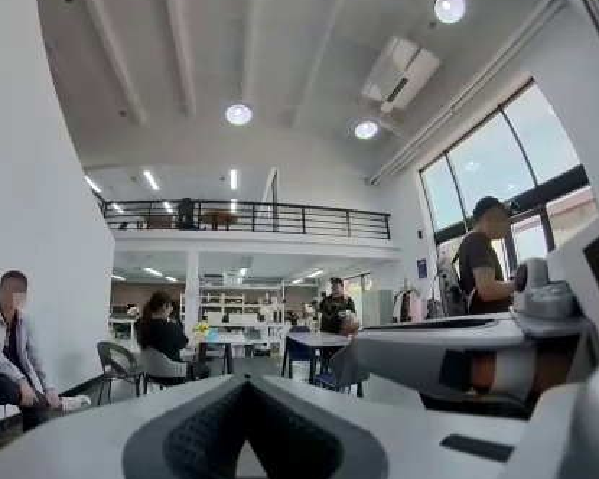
How far is the point at column 267, row 332 from where the picture was taken?
[A] 1.19 m [B] 4.22 m [C] 0.63 m [D] 2.24 m
B
Compare the point at column 106, row 296 with the point at column 147, row 334: which one is closer to the camera?
[A] the point at column 147, row 334 [B] the point at column 106, row 296
A
Need depth of the point at column 191, row 370 from the camera.
[A] 1.39 m [B] 2.47 m
A
Quick one: depth of the point at column 274, row 250?
[A] 4.59 m [B] 8.30 m [C] 15.03 m
A
Give me the depth of the point at column 325, row 181.
[A] 5.83 m [B] 11.64 m [C] 2.92 m [D] 23.22 m
A
What is the depth value of the point at column 357, row 156?
[A] 0.60 m [B] 1.30 m [C] 6.09 m [D] 2.81 m
C
